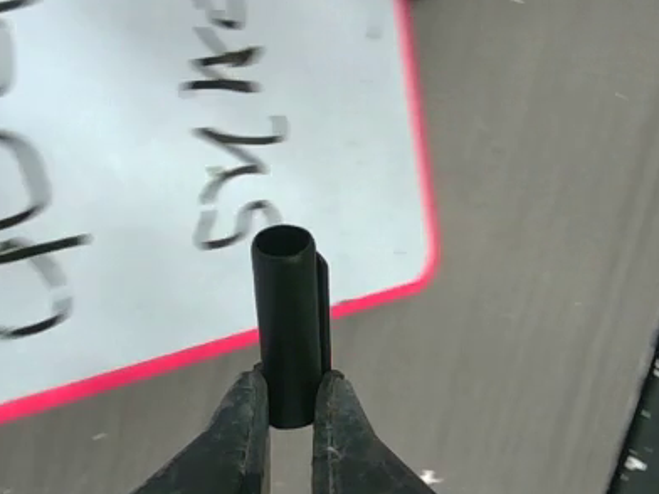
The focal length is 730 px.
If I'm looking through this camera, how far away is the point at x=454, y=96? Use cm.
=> 40.7 centimetres.
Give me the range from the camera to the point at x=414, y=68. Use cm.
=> 40.6 centimetres.
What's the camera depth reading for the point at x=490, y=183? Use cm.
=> 40.7 centimetres.
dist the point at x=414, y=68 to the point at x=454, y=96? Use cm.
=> 2.7 centimetres.
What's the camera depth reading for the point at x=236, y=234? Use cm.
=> 28.9 centimetres.
